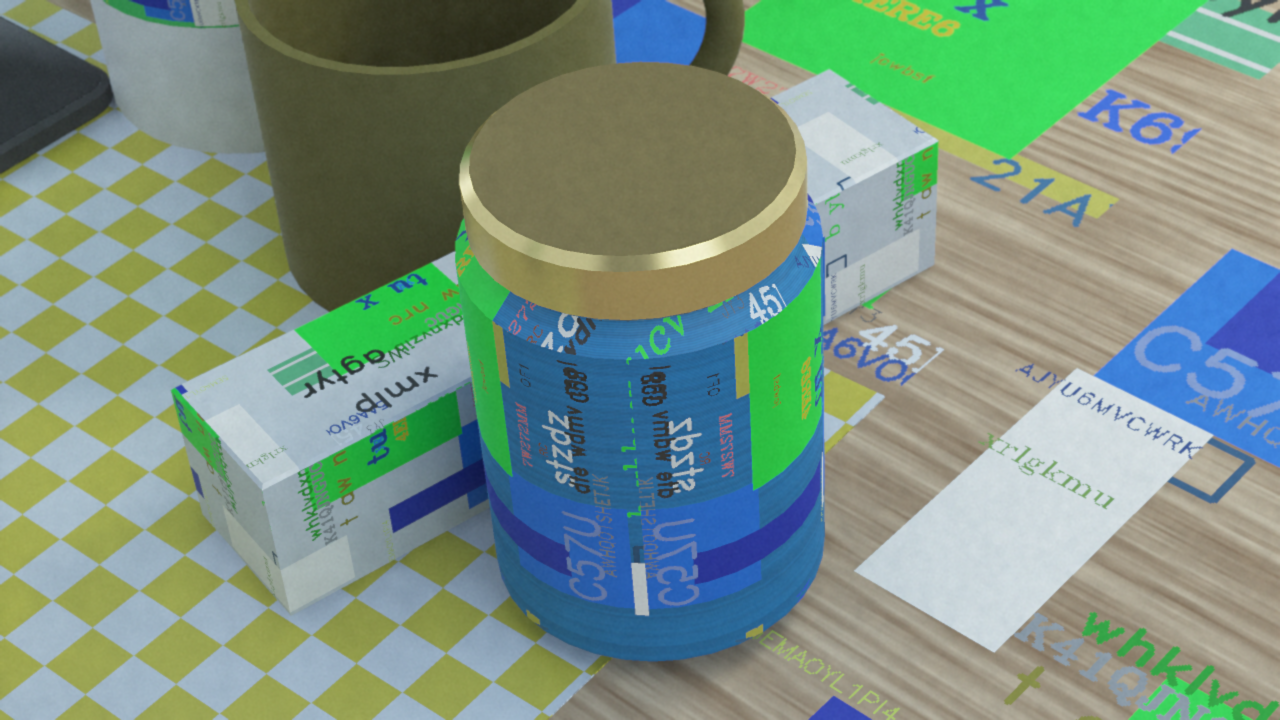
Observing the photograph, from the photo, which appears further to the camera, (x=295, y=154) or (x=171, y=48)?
(x=171, y=48)

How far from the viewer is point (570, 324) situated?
414 millimetres

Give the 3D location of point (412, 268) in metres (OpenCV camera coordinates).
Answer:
(-0.054, -0.022, 0.541)

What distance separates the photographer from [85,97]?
2.060 feet

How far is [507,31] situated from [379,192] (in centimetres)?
8.5

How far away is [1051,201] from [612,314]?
0.21 metres

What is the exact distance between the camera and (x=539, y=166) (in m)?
0.42

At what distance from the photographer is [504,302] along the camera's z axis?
421mm

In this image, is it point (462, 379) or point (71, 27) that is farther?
point (71, 27)

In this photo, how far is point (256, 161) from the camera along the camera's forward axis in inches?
24.18

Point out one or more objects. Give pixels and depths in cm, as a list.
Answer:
- jar [647, 356]: 41.1 cm

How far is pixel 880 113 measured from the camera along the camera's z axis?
54.7cm

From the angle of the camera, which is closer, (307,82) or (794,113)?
(307,82)

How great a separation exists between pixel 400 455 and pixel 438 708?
5.4 centimetres

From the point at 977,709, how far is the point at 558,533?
0.301 feet

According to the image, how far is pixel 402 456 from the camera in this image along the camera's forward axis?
0.48 metres

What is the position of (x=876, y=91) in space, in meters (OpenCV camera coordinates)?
(0.064, -0.073, 0.623)

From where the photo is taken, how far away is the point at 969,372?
0.54 metres
